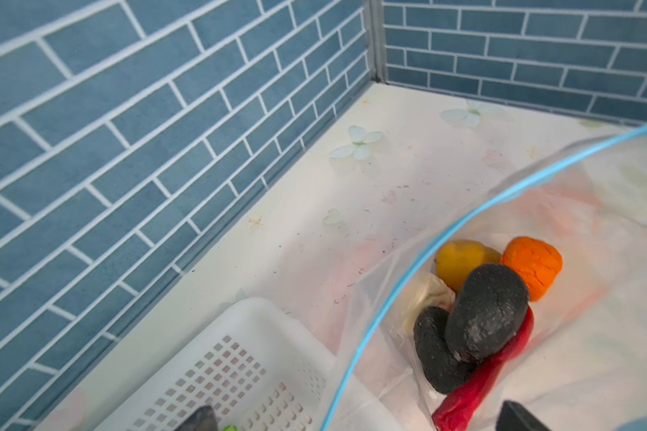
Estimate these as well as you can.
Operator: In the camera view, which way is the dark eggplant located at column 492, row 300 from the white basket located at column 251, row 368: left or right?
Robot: right
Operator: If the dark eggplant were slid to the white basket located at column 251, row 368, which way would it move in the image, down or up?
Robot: down
